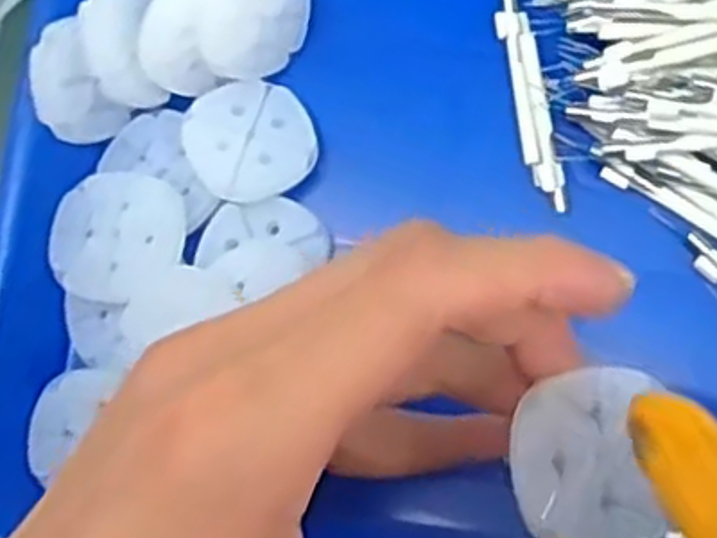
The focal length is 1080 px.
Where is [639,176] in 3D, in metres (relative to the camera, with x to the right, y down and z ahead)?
(0.080, -0.026, 0.301)

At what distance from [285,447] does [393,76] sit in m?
0.164

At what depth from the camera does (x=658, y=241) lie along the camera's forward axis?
300mm

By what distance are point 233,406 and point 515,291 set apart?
5.2 cm

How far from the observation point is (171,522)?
19.0cm

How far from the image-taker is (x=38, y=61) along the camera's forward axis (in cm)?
30.1

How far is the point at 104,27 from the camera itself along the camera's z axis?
303mm

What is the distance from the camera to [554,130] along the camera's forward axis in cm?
30.4

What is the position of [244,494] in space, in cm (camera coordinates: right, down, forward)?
(-1.8, 3.6, 18.7)

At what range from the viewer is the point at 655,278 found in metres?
0.301

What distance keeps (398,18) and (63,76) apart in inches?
3.86

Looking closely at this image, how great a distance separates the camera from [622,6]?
0.293 meters

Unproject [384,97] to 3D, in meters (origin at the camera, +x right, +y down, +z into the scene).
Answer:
(0.008, -0.052, 0.322)

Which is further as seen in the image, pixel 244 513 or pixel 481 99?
pixel 481 99

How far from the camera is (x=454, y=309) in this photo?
0.614ft

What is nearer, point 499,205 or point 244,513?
point 244,513

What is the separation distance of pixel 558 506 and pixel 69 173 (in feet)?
0.568

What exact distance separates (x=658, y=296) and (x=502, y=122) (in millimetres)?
67

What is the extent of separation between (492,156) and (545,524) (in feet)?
0.417

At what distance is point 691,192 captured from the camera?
299 mm
